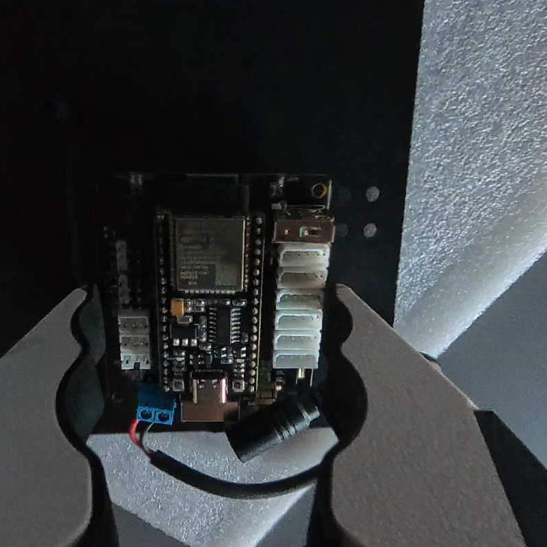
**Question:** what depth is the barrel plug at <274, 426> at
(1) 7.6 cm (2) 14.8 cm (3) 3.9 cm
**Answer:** (2)

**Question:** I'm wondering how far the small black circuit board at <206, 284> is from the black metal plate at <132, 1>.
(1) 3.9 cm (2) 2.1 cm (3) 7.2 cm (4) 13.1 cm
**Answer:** (3)

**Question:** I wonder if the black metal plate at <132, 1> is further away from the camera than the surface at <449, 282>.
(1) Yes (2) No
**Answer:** (2)

